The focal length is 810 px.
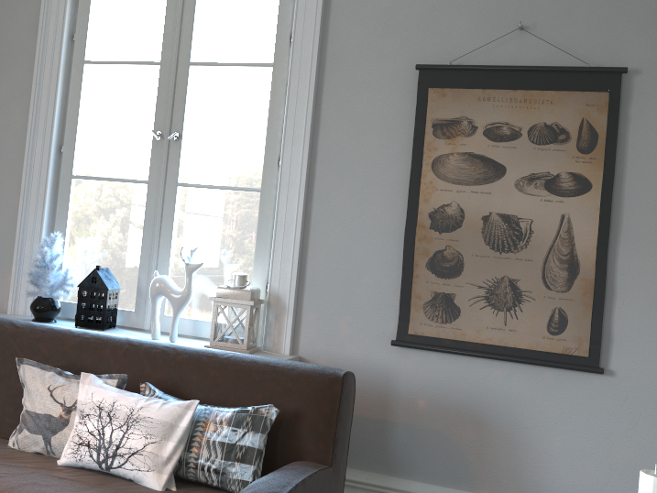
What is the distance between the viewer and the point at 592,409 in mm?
3101

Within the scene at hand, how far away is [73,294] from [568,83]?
2.38m

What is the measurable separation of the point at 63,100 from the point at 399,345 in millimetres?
1997

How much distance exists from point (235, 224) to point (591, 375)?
1571mm

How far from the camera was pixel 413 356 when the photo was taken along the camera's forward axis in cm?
329

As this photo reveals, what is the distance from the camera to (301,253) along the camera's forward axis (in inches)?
135

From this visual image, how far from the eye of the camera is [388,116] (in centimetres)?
335

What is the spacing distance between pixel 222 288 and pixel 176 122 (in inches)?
33.4

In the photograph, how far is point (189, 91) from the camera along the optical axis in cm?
366

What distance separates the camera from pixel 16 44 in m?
3.90

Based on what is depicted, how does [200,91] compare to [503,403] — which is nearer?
[503,403]

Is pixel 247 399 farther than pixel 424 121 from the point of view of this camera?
No

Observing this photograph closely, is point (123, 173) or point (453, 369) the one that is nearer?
point (453, 369)

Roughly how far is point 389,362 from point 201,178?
117cm

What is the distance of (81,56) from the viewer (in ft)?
12.6

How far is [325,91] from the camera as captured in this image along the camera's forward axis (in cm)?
343

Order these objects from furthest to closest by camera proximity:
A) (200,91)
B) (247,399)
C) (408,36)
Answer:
1. (200,91)
2. (408,36)
3. (247,399)

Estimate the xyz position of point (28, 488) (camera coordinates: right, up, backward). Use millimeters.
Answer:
(-895, -723, -2416)

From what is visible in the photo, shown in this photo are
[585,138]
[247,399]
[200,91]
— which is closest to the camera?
[247,399]

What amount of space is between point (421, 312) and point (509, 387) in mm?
433

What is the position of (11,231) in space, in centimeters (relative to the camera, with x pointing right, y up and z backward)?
(-154, 7, -387)

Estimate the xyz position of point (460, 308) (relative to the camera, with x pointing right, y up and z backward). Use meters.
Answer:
(0.51, -0.24, -3.22)

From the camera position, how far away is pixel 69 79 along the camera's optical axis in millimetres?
3869
